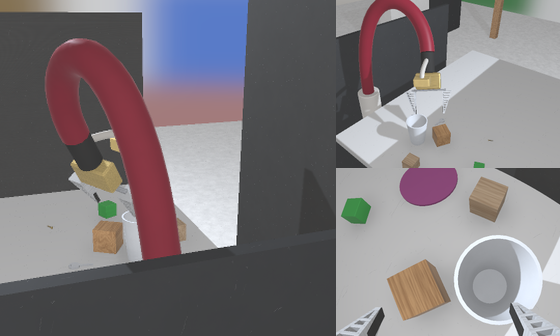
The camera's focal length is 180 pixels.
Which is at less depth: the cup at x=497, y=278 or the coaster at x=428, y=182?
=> The cup, it seems.
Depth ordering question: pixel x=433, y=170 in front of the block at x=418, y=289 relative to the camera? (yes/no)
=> no
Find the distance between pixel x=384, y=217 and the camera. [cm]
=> Approximately 26.4 cm.
